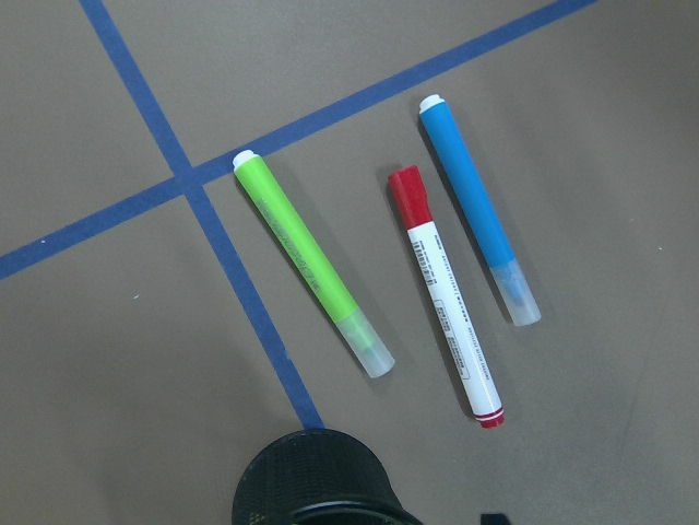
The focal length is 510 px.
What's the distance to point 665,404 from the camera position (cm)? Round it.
30
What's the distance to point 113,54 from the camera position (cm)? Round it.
26
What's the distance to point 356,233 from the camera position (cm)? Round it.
27
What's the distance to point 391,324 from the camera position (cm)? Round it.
27
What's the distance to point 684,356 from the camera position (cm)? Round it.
30
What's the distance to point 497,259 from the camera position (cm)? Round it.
27
